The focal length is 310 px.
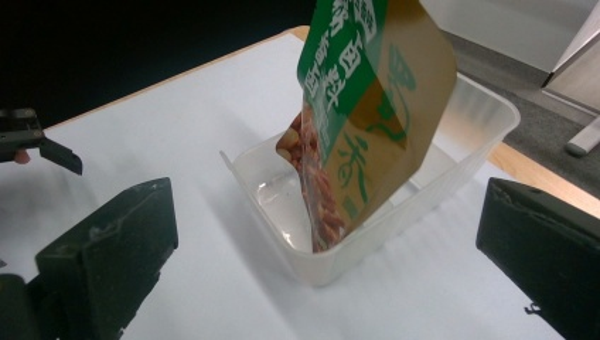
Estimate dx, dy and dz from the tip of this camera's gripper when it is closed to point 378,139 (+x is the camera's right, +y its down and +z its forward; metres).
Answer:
(0.030, -0.021, 0.040)

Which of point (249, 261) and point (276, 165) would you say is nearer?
point (249, 261)

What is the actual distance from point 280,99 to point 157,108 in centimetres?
17.3

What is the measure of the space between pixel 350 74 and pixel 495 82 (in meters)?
1.60

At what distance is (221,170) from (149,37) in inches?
40.39

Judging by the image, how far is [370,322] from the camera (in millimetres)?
248

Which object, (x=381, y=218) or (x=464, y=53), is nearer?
(x=381, y=218)

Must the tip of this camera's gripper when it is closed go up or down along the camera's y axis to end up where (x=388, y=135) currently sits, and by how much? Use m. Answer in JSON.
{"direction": "up", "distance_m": 0.023}

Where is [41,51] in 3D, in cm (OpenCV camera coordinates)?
(-80.6, -36.9, 95.5)

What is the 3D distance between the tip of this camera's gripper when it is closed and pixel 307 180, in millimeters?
155

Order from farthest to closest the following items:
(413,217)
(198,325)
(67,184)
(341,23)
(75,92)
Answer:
(75,92) → (67,184) → (413,217) → (198,325) → (341,23)

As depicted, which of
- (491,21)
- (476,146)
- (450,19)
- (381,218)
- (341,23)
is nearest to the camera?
(341,23)

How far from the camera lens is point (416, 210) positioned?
0.861 ft

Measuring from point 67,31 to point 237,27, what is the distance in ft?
2.03

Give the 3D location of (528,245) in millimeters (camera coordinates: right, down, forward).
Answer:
(53, 18, 71)

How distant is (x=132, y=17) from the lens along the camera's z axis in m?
1.05

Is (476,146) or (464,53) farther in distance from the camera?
(464,53)

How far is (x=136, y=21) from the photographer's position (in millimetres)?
1068

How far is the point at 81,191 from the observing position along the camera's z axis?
34.5 centimetres

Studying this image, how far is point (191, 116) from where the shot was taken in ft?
1.36

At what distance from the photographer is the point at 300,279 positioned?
10.61 inches

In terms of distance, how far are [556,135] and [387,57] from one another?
1.48 m

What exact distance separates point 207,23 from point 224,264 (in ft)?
3.96

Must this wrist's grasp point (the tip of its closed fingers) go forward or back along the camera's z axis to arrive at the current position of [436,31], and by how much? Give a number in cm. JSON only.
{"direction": "back", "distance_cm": 1.9}

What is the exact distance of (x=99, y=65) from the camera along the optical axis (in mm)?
1083

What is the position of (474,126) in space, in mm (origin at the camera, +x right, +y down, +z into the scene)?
(174, -42, 303)

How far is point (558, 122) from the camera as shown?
1273 millimetres
